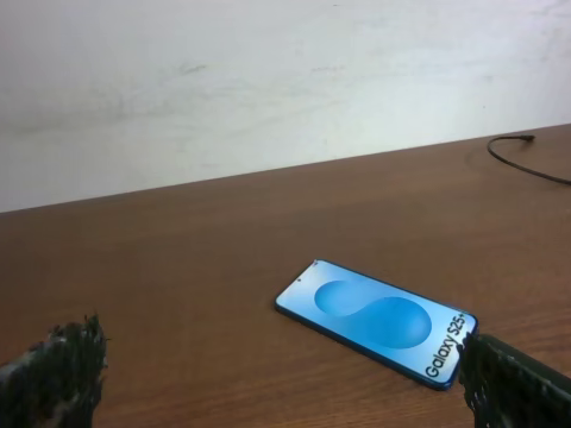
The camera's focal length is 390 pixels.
Question: lateral offset of the phone from the end effector's fingertips.
Answer: Right by 0.084 m

Question: what's the forward distance to the phone from the fingertips along the gripper's pointing direction
Answer: 0.172 m

